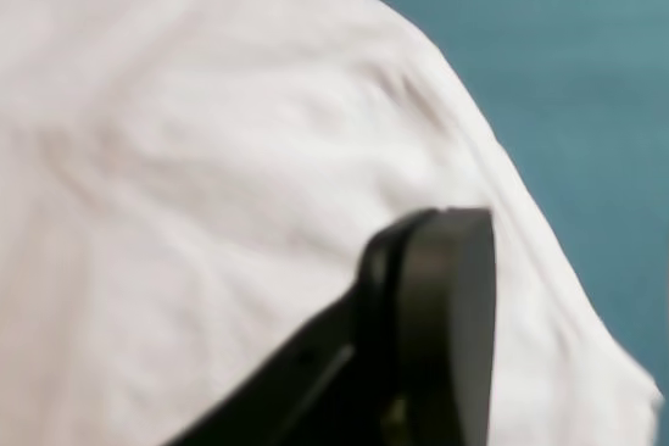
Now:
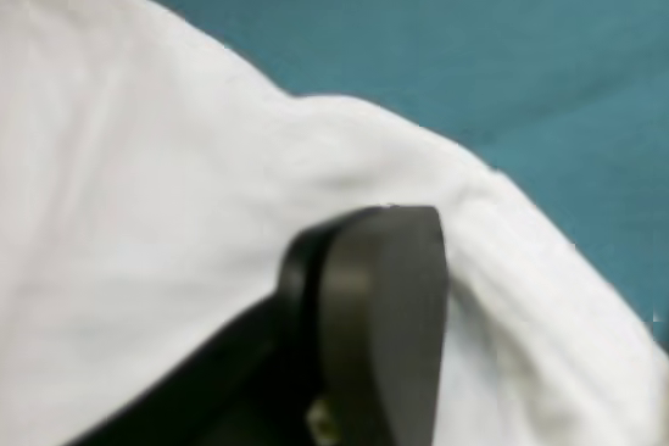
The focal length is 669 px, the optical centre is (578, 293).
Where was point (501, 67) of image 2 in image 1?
[455, 18]
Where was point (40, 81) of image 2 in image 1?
out of view
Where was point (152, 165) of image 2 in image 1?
[272, 3]
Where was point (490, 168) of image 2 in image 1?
[439, 52]
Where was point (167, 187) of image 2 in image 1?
[278, 14]
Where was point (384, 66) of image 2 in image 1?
[400, 2]
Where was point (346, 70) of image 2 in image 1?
out of view
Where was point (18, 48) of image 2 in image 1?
out of view
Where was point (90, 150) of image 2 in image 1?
out of view
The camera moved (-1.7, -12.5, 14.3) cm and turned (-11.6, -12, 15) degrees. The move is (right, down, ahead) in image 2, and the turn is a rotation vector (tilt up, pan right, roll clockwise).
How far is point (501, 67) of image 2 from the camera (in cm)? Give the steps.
Match in image 1: (455, 18)
Lens distortion: small
With the camera's turn undone = (455, 18) rotated by (11.6, 12, -15) degrees = (499, -117)
Disparity in y = -117 - 67 = -184 px
Pixels from centre = -117 - 293 = -410 px
Depth = (focal length * move down - pixels from centre * move ahead) / disparity = (669 * (-12.5) - (-410) * 14.3) / (-184) = (-8362.5 - (-5863)) / (-184) = -2499.5 / (-184) = 13.6 cm
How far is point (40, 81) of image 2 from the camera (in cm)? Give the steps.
Match in image 1: out of view, so can't triangulate
Estimated depth ~ 15.8 cm
